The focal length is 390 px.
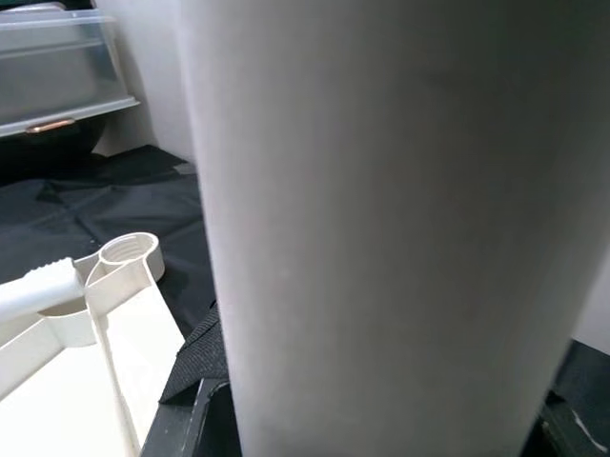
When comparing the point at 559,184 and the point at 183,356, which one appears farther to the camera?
the point at 183,356

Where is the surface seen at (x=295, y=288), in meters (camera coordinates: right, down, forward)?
(-0.001, 0.008, 0.050)

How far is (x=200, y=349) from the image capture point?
7.1cm

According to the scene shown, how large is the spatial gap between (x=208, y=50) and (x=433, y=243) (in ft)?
0.107

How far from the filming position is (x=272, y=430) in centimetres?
5.9

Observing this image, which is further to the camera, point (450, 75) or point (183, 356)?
point (183, 356)

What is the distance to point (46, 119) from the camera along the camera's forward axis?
635 millimetres

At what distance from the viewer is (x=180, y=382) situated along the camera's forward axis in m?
0.065

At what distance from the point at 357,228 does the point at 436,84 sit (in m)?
0.017

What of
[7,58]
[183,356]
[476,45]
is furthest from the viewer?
[7,58]

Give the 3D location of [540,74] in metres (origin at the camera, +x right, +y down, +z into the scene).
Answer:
(0.022, -0.014, 0.036)

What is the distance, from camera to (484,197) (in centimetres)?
4.1

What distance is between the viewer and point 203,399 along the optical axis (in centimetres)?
6.1

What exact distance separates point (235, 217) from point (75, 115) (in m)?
0.744

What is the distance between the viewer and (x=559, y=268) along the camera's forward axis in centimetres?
4.7

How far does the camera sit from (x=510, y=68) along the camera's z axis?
0.036m

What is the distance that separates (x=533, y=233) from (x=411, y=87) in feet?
0.072

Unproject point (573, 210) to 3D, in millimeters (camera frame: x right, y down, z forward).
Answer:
(30, -2, 43)

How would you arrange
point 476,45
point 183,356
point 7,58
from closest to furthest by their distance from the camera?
1. point 476,45
2. point 183,356
3. point 7,58

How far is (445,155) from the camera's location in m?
0.039
